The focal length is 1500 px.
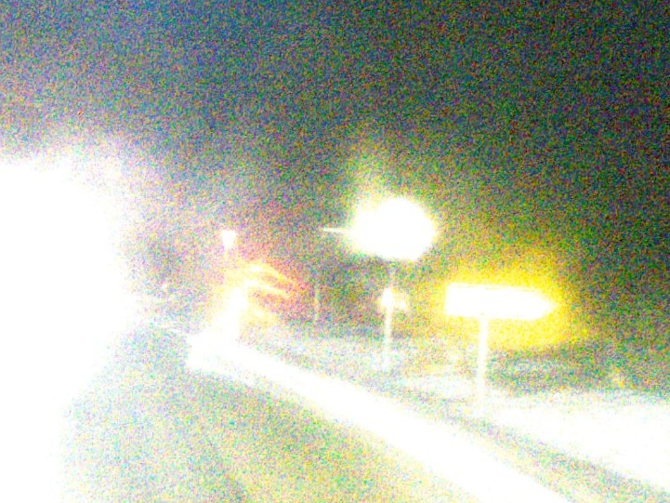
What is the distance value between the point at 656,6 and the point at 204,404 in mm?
7960

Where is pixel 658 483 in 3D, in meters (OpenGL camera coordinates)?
(2.51, -1.72, -11.83)

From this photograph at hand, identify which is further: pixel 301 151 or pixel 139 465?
pixel 301 151

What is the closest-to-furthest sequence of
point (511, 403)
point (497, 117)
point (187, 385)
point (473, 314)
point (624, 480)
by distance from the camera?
point (624, 480) < point (473, 314) < point (187, 385) < point (511, 403) < point (497, 117)

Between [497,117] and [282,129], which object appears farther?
[497,117]

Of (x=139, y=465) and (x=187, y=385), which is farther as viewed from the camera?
(x=187, y=385)

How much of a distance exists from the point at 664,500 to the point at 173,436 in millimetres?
5425

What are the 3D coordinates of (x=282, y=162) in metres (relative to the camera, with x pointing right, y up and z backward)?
(-0.84, 1.34, -23.69)

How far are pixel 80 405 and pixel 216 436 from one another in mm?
4013

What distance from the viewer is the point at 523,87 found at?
23.3 m

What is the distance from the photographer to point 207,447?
45.1 ft

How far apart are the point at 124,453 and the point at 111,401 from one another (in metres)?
5.49

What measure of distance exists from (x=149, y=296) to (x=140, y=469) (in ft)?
215

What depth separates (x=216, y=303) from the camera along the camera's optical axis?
33154 mm

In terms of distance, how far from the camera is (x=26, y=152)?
248 ft

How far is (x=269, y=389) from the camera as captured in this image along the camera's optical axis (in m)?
20.0

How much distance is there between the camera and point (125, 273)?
252 ft

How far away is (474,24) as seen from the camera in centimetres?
2619

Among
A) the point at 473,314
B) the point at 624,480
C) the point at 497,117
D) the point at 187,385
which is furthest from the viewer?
the point at 497,117

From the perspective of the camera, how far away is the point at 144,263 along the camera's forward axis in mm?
76916

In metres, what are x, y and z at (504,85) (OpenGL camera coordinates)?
(2.85, 2.68, -25.70)

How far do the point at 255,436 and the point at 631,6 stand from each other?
8.80 m

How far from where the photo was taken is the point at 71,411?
17.0 metres
